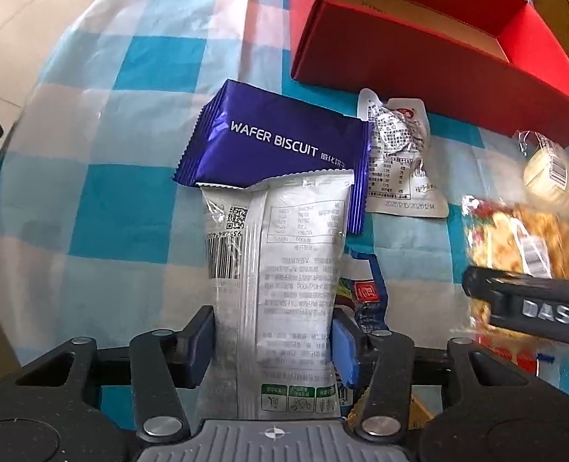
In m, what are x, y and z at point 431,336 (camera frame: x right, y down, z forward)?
(0.086, 0.062, 0.199)

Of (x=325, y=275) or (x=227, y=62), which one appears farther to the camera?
(x=227, y=62)

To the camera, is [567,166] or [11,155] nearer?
[11,155]

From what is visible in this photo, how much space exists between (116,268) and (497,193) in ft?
0.867

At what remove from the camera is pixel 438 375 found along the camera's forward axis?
90 mm

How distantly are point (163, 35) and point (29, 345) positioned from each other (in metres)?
0.221

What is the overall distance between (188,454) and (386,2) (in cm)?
39.9

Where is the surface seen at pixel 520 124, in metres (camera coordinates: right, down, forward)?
(0.205, -0.092, 0.264)

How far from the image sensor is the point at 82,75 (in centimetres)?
20.7

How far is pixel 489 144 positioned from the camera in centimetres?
27.0

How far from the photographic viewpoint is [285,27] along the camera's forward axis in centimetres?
26.1

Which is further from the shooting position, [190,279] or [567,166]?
[567,166]

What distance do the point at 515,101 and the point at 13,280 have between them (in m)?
0.357

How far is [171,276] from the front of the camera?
17.9cm

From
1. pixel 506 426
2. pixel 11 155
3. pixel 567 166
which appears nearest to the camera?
pixel 506 426

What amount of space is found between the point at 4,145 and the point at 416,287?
264mm

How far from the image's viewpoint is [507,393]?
0.063m

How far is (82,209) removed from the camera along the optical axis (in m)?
0.179

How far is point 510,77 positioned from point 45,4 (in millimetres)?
830

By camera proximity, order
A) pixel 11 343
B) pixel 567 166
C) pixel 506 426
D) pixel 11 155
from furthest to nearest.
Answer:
1. pixel 567 166
2. pixel 11 155
3. pixel 11 343
4. pixel 506 426

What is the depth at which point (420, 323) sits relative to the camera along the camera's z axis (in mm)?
200

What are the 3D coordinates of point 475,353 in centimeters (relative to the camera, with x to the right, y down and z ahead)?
(5.2, 3.3, 8.7)

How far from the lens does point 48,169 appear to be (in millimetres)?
179
